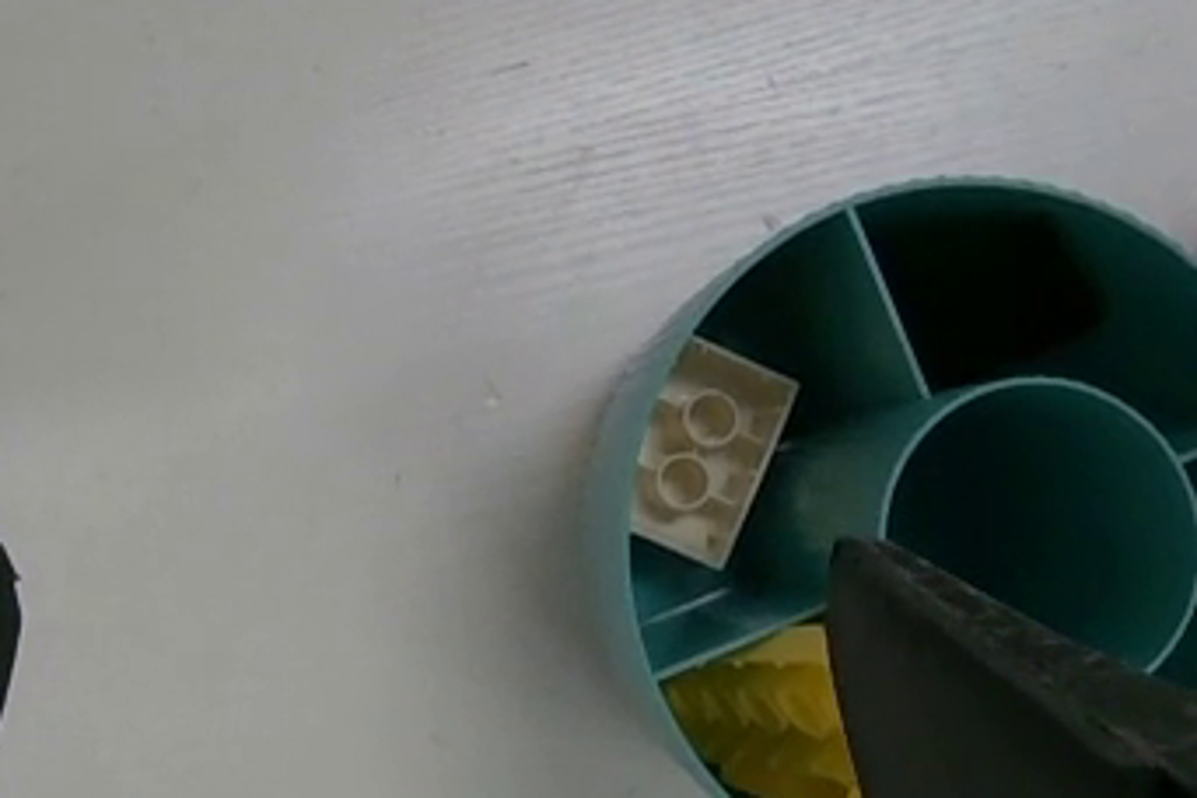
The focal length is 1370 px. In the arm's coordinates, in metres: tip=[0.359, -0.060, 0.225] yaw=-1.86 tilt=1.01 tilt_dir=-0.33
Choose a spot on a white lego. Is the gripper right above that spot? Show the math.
White lego: at (722, 407)
Going straight down, the gripper lands at: (397, 576)
Gap right in the picture ≈ 0.076 m
Gap up in the picture ≈ 0.039 m
Picture right, in the arm's axes = (cos(yaw), sin(yaw)) = (cos(-1.86), sin(-1.86)) = (-0.285, -0.958)
Picture up, in the arm's axes = (-sin(yaw), cos(yaw)) = (0.958, -0.285)
Move = gap right × picture right + gap up × picture up = 0.076 × (-0.285, -0.958) + 0.039 × (0.958, -0.285) = (0.016, -0.084) m
Goal = tip + move = (0.359, -0.060) + (0.016, -0.084) = (0.375, -0.144) m
Distance to move = √(0.016² + (-0.084)²) = 0.086 m
Lined up (within 0.02 m)? 0.086 ≥ 0.02, so no
